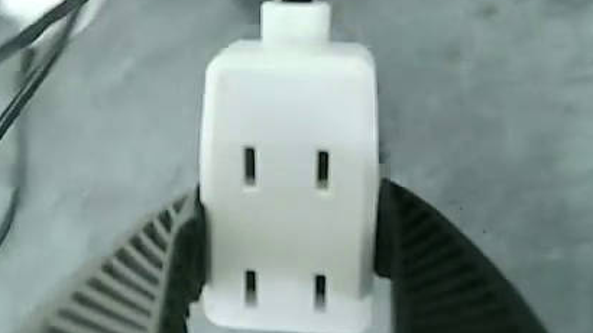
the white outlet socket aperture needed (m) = 0.033
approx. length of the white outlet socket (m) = 0.061
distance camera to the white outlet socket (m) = 0.118
